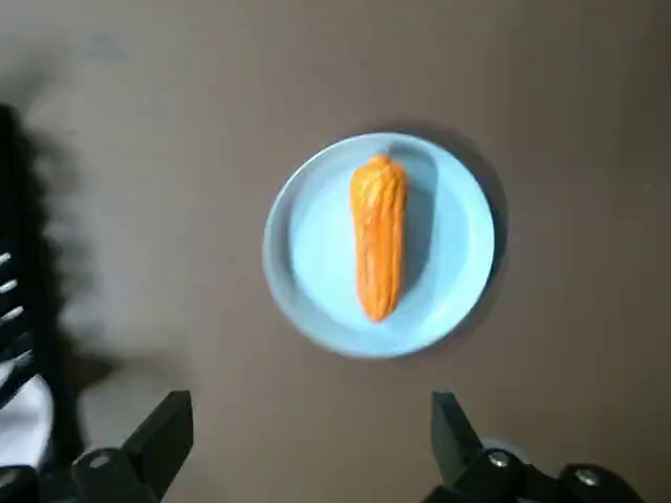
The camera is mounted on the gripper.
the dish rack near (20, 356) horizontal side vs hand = left
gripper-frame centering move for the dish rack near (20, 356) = 252 mm to the left and 50 mm down
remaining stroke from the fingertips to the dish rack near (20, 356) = 169 mm
